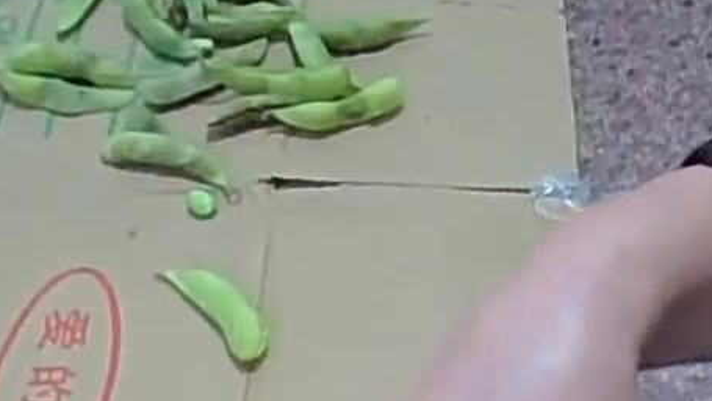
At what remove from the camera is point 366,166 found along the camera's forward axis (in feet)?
1.346

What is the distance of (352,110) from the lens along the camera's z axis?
424 millimetres

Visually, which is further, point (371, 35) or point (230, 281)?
point (371, 35)

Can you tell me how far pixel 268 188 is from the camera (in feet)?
1.332

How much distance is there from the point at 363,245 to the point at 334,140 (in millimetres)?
51

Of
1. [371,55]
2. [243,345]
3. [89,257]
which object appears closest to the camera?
[243,345]

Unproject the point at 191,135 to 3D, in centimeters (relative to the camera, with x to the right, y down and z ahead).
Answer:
(-6.1, -2.4, 41.9)

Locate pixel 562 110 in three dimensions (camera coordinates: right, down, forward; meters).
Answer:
(0.087, -0.038, 0.435)

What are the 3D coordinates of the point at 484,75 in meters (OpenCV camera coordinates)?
(0.055, -0.053, 0.447)

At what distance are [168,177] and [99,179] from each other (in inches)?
1.04

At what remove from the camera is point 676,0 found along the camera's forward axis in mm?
1530

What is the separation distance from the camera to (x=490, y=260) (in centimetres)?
37.1

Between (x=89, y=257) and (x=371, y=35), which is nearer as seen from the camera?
(x=89, y=257)

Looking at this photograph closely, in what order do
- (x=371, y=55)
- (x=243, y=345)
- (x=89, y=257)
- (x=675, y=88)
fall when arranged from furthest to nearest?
(x=675, y=88), (x=371, y=55), (x=89, y=257), (x=243, y=345)

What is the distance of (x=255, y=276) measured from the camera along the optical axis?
1.222ft

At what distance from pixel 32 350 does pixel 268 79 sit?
13.3cm

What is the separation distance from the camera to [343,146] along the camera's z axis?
418 millimetres

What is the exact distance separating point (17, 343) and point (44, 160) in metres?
0.082

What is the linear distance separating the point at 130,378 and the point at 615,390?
17.9 centimetres

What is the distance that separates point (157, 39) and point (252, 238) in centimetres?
11.2

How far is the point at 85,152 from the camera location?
16.78 inches

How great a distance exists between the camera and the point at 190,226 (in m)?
0.395
